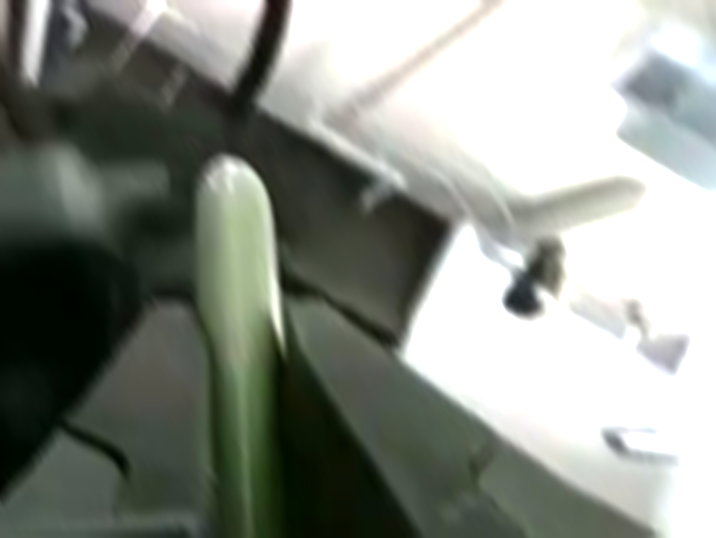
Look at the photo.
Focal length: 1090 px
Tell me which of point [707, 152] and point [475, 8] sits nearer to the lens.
Point [707, 152].
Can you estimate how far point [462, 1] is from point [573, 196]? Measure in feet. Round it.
4 feet.
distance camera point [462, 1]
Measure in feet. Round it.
12 feet.
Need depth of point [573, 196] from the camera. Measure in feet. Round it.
15 feet.
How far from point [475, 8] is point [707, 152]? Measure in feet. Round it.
3 feet.
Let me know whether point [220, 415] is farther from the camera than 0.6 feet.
No.
